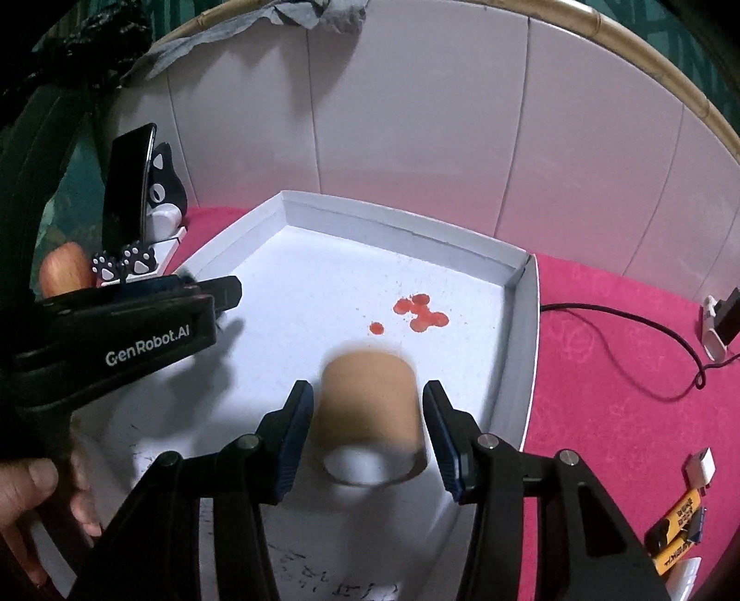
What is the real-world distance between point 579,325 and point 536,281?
0.08 meters

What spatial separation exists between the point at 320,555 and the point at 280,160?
0.34 m

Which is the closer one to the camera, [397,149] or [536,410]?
[536,410]

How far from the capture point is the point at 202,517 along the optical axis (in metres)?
0.11

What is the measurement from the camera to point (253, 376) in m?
0.17

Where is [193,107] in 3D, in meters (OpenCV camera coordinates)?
(-0.206, -0.244, 0.224)

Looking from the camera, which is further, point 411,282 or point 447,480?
point 411,282

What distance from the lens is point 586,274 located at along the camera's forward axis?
0.816ft

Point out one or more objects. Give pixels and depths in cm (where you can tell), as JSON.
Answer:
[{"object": "charger", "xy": [722, 324]}, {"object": "tray", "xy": [523, 370], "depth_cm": 14.1}, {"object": "black cable", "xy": [656, 325]}, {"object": "brown cardboard tube", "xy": [370, 407]}, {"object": "pink cloth", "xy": [601, 370], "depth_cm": 17.1}]

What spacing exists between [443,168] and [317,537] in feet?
0.99

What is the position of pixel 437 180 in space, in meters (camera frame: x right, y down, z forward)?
(0.068, -0.129, 0.252)

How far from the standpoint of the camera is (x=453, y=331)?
0.648ft

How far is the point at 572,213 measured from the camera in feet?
0.75

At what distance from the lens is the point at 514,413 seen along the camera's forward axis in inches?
4.95

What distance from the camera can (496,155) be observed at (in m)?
0.22

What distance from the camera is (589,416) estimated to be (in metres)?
0.15

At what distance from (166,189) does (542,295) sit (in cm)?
41.9
